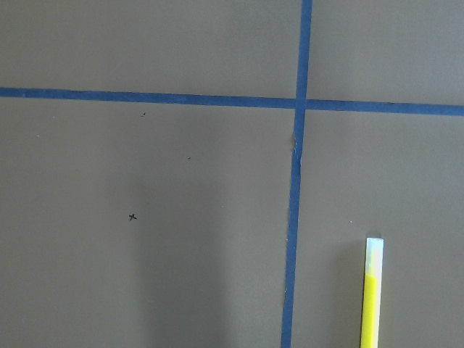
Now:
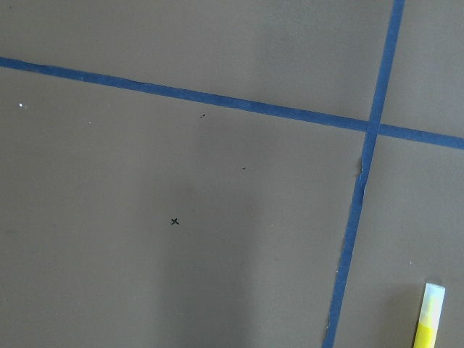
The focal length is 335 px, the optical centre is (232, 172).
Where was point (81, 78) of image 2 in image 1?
[23, 95]
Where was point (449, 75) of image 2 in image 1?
[362, 45]
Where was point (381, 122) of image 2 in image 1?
[307, 97]
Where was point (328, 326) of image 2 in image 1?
[286, 290]
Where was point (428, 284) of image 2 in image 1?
[368, 238]
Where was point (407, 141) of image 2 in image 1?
[332, 112]
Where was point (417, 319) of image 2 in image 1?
[364, 271]
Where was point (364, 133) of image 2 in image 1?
[293, 110]
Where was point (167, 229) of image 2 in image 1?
[127, 225]
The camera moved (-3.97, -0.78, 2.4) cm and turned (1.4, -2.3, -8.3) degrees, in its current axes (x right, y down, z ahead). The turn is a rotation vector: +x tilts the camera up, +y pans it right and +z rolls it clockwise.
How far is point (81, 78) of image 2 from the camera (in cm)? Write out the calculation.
In image 1: (23, 95)
Lens distortion: small
With the camera's turn undone = (23, 95) rotated by (-1.4, 2.3, 8.3) degrees = (55, 78)
Parallax in x = 55 - 81 = -26 px
Pixels from centre = 55 - 232 = -177 px
Depth = (focal length × move right - pixels from centre × move ahead) / parallax = (335 × (-3.97) - (-177) × 2.4) / (-26) = (-1329.95 - (-424.8)) / (-26) = -905.15 / (-26) = 34.8 cm
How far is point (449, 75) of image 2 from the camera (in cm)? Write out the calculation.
In image 1: (362, 45)
Lens distortion: small
With the camera's turn undone = (362, 45) rotated by (-1.4, 2.3, 8.3) degrees = (393, 73)
Parallax in x = 393 - 449 = -56 px
Pixels from centre = 393 - 232 = 161 px
Depth = (focal length × move right - pixels from centre × move ahead) / parallax = (335 × (-3.97) - 161 × 2.4) / (-56) = (-1329.95 - 386.4) / (-56) = -1716.35 / (-56) = 30.6 cm
